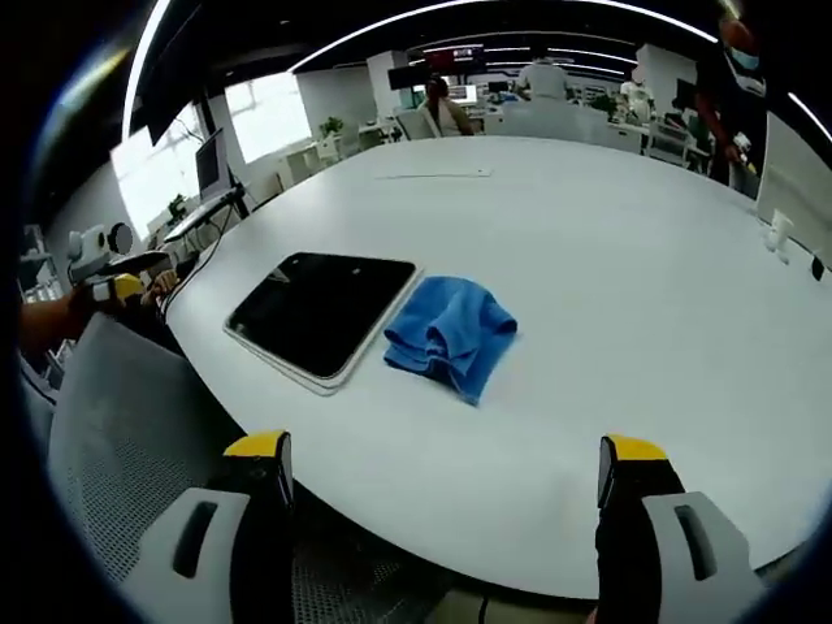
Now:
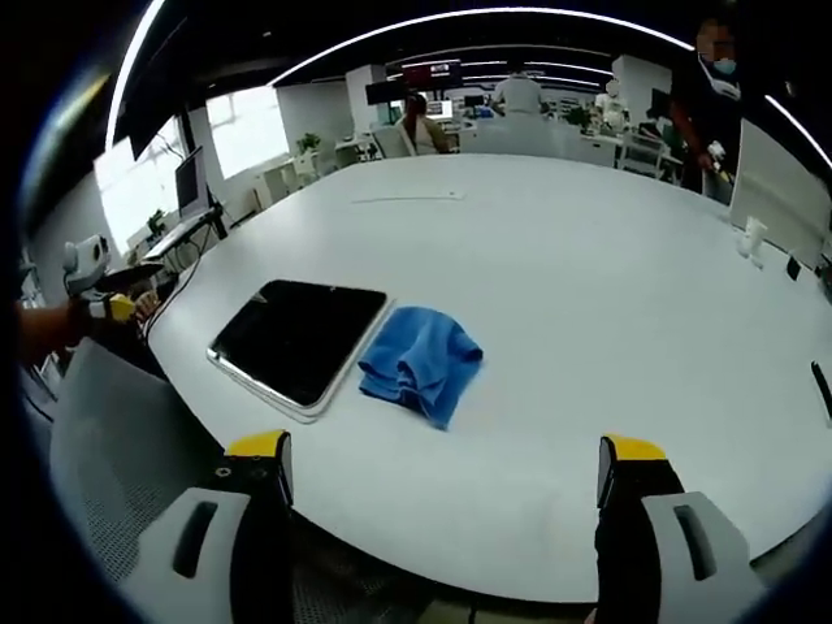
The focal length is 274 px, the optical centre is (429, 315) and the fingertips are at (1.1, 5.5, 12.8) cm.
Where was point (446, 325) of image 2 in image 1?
[478, 295]
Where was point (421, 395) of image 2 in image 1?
[452, 365]
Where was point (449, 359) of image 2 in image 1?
[481, 330]
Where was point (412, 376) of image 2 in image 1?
[443, 343]
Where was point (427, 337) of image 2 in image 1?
[459, 305]
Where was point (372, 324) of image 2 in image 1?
[399, 295]
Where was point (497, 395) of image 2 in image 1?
[530, 370]
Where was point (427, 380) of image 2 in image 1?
[458, 348]
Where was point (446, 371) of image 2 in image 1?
[478, 341]
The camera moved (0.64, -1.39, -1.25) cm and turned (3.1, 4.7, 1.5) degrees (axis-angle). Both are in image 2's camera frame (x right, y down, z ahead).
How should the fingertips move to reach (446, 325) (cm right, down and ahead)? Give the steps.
Match in image 1: (478, 295)
Lens distortion: small
With the camera's turn undone = (478, 295) rotated by (-3.1, -4.7, -1.5) degrees = (455, 309)
Parallax in y = 309 - 325 = -16 px
Pixels from centre = 309 - 315 = -6 px
Depth = (focal length · move down - pixels from centre · move ahead) / parallax = (274 · (-1.39) - (-6) · (-1.25)) / (-16) = (-380.86 - 7.5) / (-16) = -388.36 / (-16) = 24.3 cm
Right of the camera = (x - centre x) · depth / focal length = (446 - 429) · 24.3 / 274 = 1.5 cm
Down from the camera = (y - centre y) · depth / focal length = (325 - 315) · 24.3 / 274 = 0.9 cm
Offset = (right, down, depth) - fingertips = (1.5, 0.9, 24.3) - (1.1, 5.5, 12.8) = (0.4, -4.6, 11.5) cm
Between the fingers? no
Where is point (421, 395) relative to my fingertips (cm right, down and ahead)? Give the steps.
Match in image 1: (452, 365)
Lens distortion: too large to triangulate
Depth by eye ≈ 17.9 cm
Right of the camera ≈ -0.5 cm
Down from the camera ≈ 5.4 cm
Offset = (right, down, depth) - fingertips = (-0.5, 5.4, 17.9) - (1.1, 5.5, 12.8) = (-1.6, -0.1, 5.1) cm
Between the fingers? no
